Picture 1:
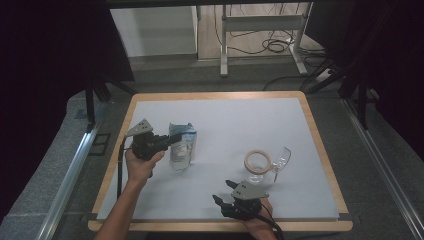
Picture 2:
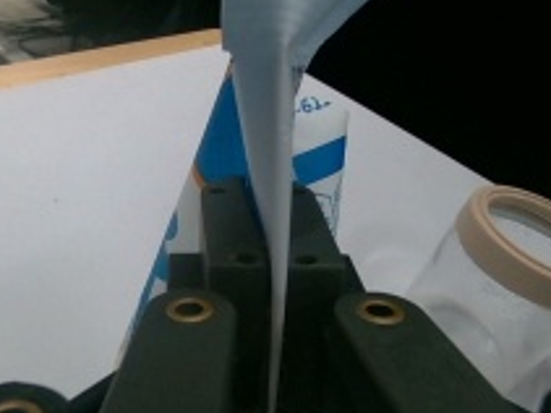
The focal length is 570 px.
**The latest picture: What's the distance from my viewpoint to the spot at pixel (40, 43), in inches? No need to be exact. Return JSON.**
{"value_in": 78}

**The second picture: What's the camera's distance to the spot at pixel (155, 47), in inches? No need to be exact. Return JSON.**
{"value_in": 23}

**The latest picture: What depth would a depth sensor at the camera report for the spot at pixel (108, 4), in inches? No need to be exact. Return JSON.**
{"value_in": 74}

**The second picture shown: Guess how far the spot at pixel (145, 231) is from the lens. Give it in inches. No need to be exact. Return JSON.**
{"value_in": 14}

